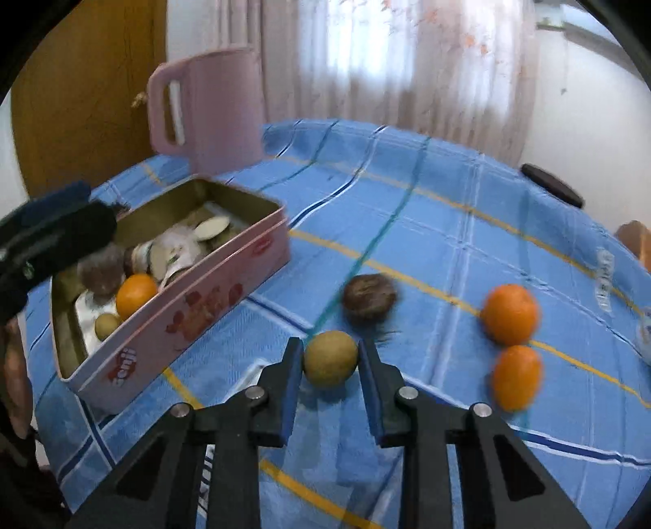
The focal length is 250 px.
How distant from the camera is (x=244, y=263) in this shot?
160 millimetres

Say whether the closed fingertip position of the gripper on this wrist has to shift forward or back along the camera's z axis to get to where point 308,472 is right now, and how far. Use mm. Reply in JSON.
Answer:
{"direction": "back", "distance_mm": 34}

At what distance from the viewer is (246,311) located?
165 millimetres

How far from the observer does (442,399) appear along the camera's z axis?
0.12 m

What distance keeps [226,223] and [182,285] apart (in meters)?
0.08

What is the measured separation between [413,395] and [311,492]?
0.07m

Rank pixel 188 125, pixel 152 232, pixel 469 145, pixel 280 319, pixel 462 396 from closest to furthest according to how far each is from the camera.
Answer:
pixel 462 396 < pixel 280 319 < pixel 152 232 < pixel 188 125 < pixel 469 145

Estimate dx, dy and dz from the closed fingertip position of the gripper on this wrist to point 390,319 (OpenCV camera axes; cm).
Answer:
(4.0, -1.1, 3.1)

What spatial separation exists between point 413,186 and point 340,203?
107 millimetres

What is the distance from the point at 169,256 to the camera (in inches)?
8.04

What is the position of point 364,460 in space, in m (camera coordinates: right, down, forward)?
(0.018, 0.089, 0.100)

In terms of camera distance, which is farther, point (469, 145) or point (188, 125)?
point (469, 145)

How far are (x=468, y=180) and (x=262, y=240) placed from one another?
26.9 centimetres

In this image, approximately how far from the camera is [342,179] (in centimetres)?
31.4

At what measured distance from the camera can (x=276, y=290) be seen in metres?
0.18

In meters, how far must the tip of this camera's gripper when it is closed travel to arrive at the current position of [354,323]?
0.03

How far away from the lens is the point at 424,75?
884 mm

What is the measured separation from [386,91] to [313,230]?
3.742 feet

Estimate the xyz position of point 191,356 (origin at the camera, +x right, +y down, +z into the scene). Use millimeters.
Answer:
(-88, 49, 138)

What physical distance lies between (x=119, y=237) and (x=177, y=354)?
15.3cm

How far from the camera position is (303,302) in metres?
0.17

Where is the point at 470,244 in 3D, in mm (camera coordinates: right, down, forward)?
(144, -36, 222)

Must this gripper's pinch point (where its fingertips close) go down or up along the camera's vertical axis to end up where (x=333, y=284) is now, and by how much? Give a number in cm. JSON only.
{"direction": "up", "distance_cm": 3.3}

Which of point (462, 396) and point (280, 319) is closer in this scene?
point (462, 396)

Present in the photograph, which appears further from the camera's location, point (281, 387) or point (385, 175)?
point (385, 175)

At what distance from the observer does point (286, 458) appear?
0.326ft

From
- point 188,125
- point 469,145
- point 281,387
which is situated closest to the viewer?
point 281,387
